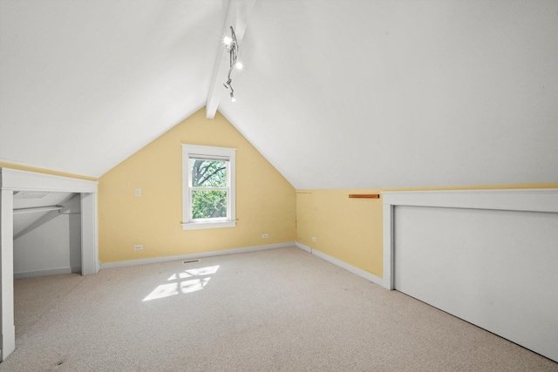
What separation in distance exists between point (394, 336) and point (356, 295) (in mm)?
796

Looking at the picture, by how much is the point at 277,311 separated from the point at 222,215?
8.95 ft

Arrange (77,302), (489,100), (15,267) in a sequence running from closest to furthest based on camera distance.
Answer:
(489,100), (77,302), (15,267)

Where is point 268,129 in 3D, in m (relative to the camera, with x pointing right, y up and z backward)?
(-0.18, 0.96, -3.86)

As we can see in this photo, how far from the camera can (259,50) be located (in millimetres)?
2500

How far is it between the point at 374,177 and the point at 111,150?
3.55m

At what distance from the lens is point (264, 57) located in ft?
8.34

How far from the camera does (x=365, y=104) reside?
2.15m

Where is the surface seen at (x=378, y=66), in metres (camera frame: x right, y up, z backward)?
(0.79, 0.94, -1.80)

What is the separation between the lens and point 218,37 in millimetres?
2385

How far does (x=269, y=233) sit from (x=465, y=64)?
4.24m

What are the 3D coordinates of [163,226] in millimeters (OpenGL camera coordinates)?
(-2093, -742, -4129)

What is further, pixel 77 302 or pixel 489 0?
pixel 77 302

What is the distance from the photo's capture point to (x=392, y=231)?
295 cm

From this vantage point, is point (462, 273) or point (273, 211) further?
point (273, 211)

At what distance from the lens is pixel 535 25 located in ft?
3.75

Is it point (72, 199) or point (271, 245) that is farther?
point (271, 245)

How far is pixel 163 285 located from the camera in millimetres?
3090

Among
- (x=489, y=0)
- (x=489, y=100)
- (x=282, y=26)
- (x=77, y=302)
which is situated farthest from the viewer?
(x=77, y=302)

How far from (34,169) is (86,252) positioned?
6.35 feet

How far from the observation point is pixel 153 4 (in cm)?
150

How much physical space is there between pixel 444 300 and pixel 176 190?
4.23 meters

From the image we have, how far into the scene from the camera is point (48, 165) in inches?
88.4
